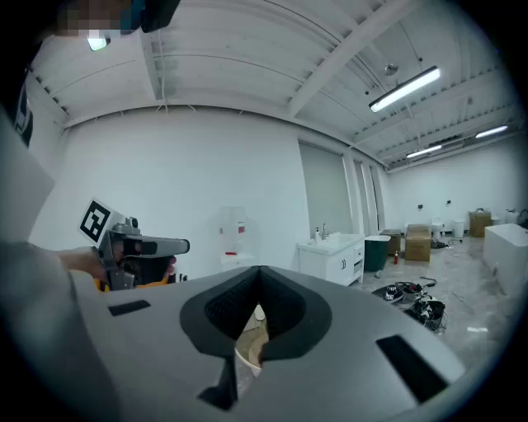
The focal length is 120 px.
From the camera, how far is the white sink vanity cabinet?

130.9 cm

